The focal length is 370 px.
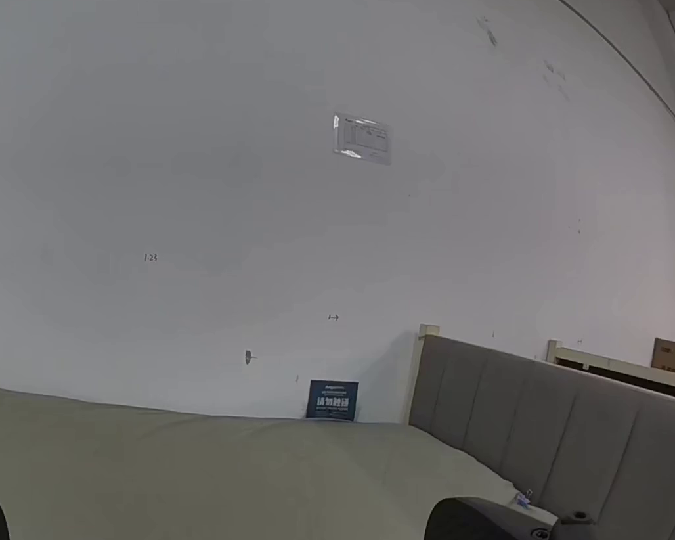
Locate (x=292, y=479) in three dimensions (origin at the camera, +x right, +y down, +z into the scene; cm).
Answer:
(-7.2, 43.1, 68.8)

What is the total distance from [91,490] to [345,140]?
4.111 ft

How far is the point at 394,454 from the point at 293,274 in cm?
62.0

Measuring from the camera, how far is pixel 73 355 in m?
0.911

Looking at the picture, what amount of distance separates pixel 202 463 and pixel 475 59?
1.938m

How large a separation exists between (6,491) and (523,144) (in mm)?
2159

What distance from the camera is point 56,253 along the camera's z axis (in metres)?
0.910

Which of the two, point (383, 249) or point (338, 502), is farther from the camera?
point (383, 249)

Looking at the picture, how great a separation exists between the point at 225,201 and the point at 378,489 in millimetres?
908

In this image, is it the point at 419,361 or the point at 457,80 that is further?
the point at 457,80

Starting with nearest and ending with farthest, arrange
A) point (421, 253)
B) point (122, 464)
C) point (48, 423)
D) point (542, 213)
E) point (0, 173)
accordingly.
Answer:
point (122, 464) → point (48, 423) → point (0, 173) → point (421, 253) → point (542, 213)

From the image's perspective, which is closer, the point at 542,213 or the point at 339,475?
the point at 339,475

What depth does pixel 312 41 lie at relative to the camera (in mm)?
1270

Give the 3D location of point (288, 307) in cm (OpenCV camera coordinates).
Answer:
(-15.4, 12.0, 118.0)

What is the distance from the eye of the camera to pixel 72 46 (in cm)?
94.1

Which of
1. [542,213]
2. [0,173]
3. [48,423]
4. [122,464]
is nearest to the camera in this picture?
[122,464]

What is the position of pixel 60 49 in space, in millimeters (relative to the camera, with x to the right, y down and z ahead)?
(-887, -840, 923)

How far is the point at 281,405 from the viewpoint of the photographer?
3.798 ft

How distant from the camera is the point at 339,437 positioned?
981 millimetres

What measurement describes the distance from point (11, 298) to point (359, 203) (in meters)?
1.203

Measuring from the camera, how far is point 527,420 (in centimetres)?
76.5

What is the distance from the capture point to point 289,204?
3.926 ft

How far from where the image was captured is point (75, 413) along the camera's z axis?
0.752 meters
